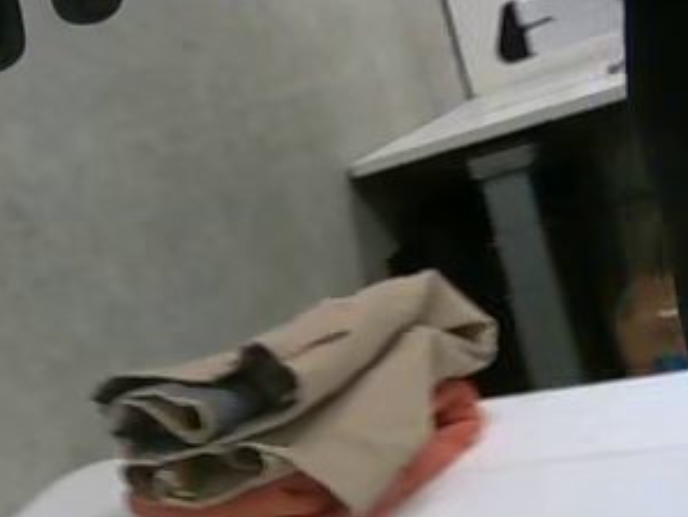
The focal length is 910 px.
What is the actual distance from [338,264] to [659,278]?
70.3 centimetres

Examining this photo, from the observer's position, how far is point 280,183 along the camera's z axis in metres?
1.506

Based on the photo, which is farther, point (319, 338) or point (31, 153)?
point (31, 153)

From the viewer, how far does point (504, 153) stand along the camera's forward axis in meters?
1.692

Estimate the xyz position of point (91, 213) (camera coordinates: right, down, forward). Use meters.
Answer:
(-0.294, -0.052, 1.041)

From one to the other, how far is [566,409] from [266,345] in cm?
25.2

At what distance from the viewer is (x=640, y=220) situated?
191.9cm

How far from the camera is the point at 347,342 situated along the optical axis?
1.912 feet

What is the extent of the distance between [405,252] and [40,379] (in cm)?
112.9

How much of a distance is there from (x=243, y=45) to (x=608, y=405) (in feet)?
3.268

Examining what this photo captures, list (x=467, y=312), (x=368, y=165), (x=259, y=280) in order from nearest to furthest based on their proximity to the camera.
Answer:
(x=467, y=312), (x=259, y=280), (x=368, y=165)

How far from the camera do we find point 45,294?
94.1cm

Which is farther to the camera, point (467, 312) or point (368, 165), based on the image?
point (368, 165)

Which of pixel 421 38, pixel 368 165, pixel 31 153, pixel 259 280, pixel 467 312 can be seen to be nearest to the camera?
pixel 467 312

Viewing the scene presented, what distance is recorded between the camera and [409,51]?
2.296 metres

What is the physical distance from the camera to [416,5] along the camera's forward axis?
2.434m

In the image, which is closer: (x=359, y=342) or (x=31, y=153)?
(x=359, y=342)

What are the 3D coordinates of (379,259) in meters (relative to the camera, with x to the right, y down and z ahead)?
(0.069, 0.005, 1.853)

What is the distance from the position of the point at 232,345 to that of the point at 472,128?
69.3cm

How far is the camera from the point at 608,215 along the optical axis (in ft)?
6.301

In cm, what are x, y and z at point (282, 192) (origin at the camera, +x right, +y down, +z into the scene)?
(-10.3, -10.7, 150.9)

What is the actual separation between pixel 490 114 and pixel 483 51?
0.676m

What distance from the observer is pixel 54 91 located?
1027 mm
